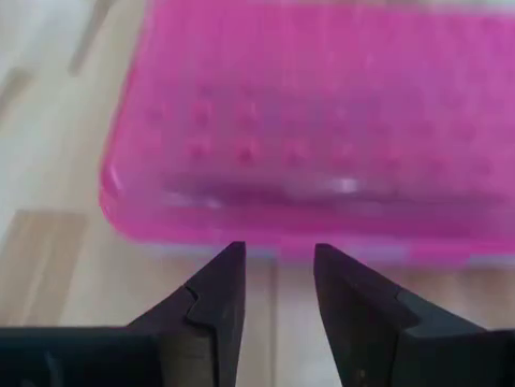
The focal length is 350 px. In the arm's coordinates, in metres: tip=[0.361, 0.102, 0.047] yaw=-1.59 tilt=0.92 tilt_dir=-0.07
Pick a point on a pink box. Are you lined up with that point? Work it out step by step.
Pink box: at (350, 125)
Going straight down, the gripper lands at: (262, 307)
Gap right in the image ≈ 0.029 m
Gap up in the image ≈ 0.053 m
Image right, in the arm's axes = (cos(yaw), sin(yaw)) = (cos(-1.59), sin(-1.59)) = (-0.019, -1.000)
Image up, in the arm's axes = (-sin(yaw), cos(yaw)) = (1.000, -0.019)
Move = gap right × image right + gap up × image up = 0.029 × (-0.019, -1.000) + 0.053 × (1.000, -0.019) = (0.052, -0.030) m
Goal = tip + move = (0.361, 0.102) + (0.052, -0.030) = (0.413, 0.072) m
Distance to move = √(0.052² + (-0.030)²) = 0.060 m
Lined up (within 0.02 m)? 0.060 ≥ 0.02, so no
